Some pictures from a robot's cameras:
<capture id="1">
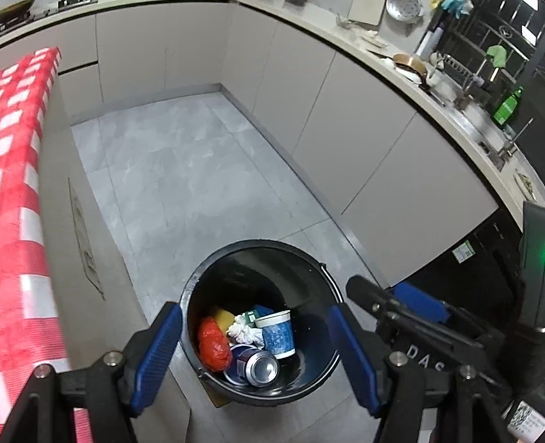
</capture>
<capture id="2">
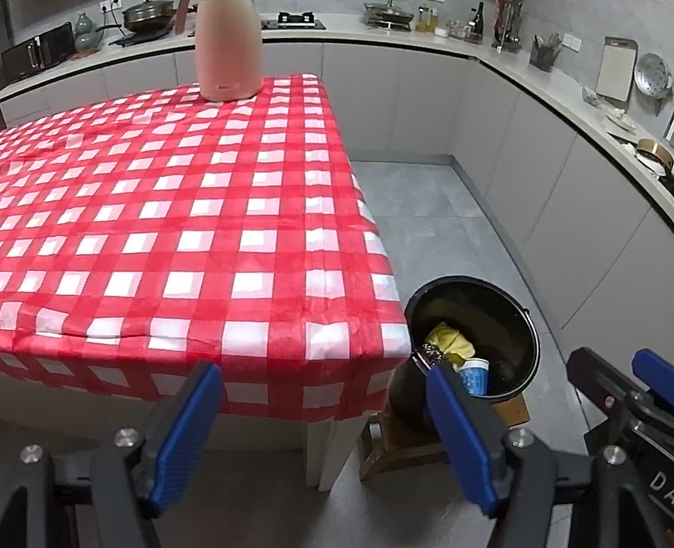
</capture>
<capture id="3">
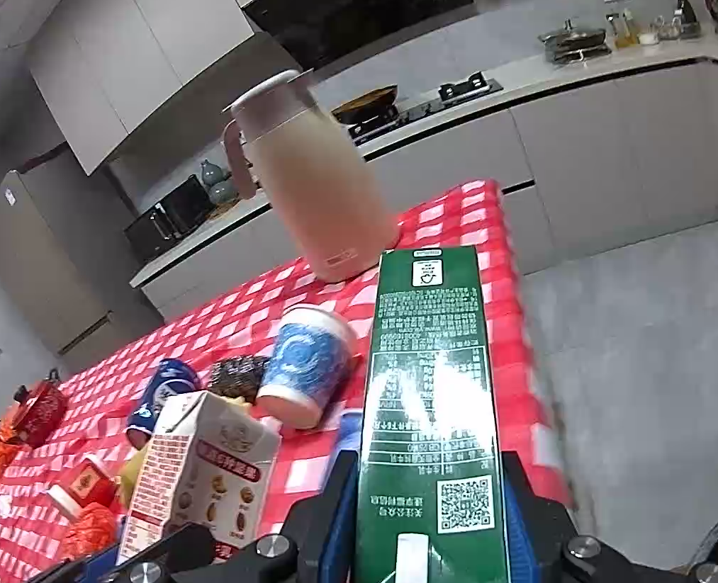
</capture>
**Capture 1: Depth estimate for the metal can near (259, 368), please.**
0.379 m

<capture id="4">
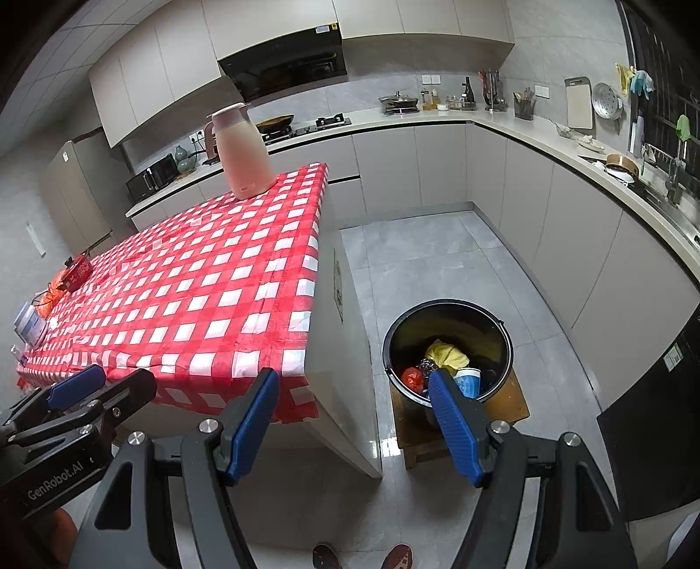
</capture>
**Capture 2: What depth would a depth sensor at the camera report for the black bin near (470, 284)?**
0.603 m

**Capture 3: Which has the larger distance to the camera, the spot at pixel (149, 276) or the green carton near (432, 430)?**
the spot at pixel (149, 276)

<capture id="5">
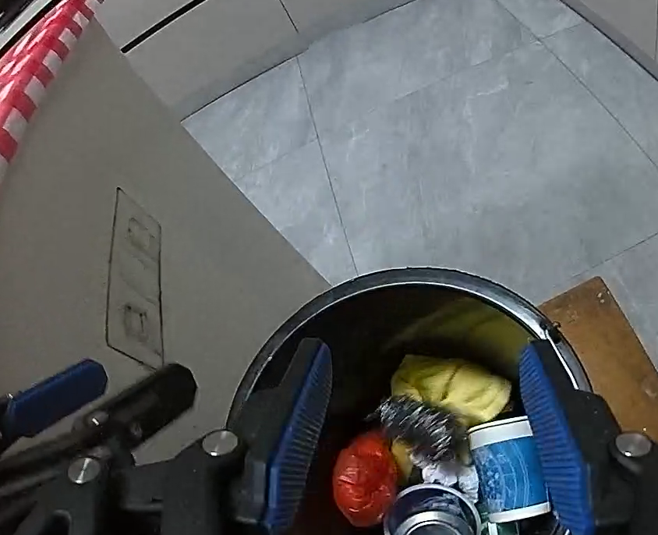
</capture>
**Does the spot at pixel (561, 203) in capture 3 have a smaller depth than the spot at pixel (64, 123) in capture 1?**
no

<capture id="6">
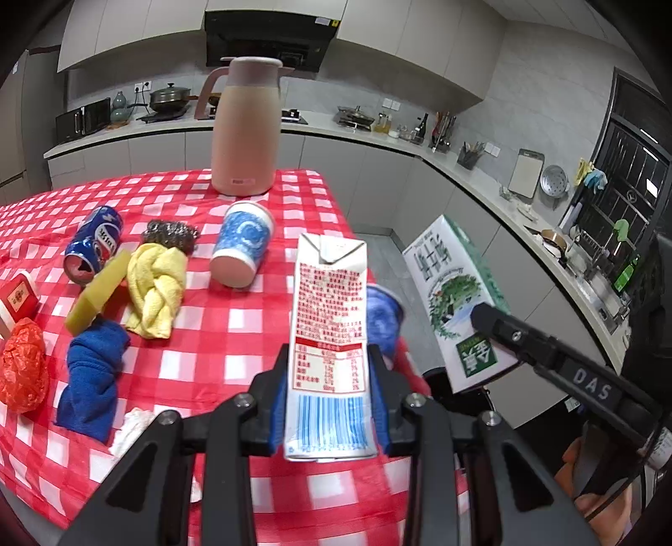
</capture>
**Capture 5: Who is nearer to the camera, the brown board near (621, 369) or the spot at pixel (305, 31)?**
the brown board near (621, 369)

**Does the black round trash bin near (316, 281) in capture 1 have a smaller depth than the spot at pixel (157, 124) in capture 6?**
yes

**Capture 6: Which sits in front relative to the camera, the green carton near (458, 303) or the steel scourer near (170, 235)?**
the green carton

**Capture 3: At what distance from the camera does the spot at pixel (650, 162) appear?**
1.449 m

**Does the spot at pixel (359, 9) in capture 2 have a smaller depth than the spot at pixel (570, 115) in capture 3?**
no

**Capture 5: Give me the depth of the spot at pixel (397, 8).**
1.681 m

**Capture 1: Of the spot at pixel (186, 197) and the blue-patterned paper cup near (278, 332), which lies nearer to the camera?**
the blue-patterned paper cup near (278, 332)

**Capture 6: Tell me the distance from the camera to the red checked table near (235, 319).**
0.253 m

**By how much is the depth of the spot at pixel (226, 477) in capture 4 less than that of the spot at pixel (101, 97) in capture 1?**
1.241 m

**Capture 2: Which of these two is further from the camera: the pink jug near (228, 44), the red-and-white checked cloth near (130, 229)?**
the pink jug

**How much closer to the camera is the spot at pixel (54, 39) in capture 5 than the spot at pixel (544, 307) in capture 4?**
0.803 m

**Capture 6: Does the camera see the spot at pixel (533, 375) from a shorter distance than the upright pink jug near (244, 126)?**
no

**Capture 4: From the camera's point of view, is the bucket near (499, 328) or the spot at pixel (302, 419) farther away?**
the bucket near (499, 328)

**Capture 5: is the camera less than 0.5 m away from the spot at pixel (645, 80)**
no

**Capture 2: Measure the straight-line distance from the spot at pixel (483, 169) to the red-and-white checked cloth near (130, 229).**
1.876 m

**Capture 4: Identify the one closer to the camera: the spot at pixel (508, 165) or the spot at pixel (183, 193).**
the spot at pixel (508, 165)

